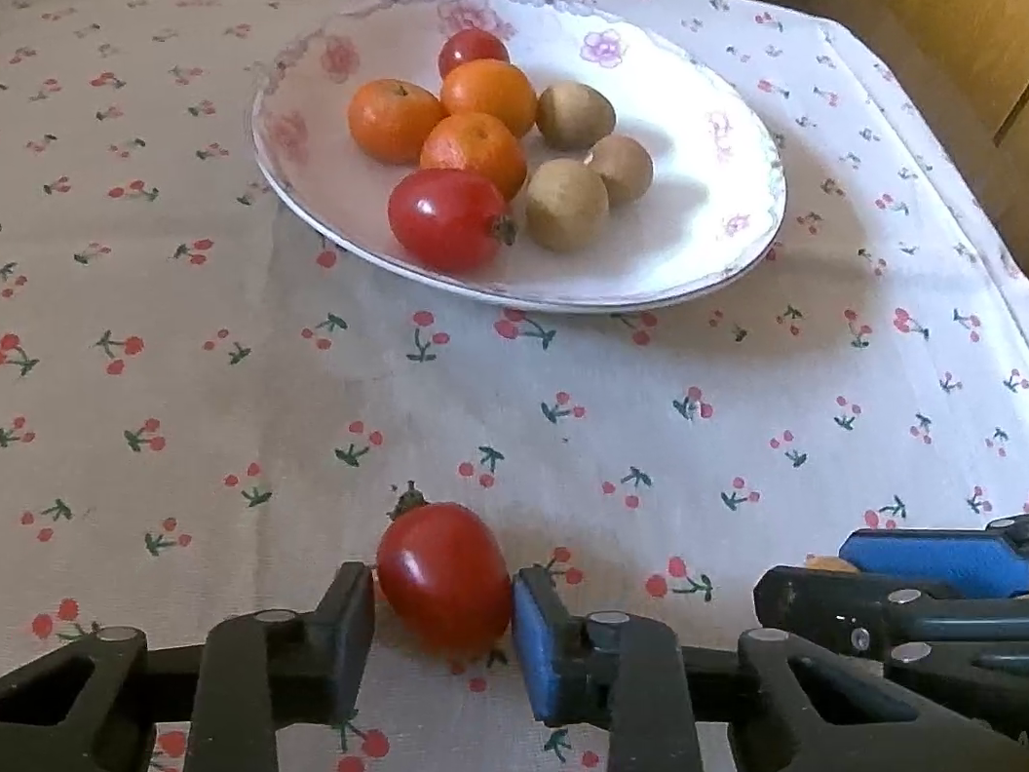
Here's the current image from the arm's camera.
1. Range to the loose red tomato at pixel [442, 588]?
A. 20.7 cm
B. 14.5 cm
B.
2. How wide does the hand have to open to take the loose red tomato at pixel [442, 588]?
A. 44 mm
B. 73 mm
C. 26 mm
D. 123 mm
C.
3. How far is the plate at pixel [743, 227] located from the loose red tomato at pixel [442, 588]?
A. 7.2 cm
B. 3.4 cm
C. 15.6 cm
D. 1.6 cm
C.
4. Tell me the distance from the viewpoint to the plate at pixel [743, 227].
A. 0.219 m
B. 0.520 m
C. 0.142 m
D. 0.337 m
A.
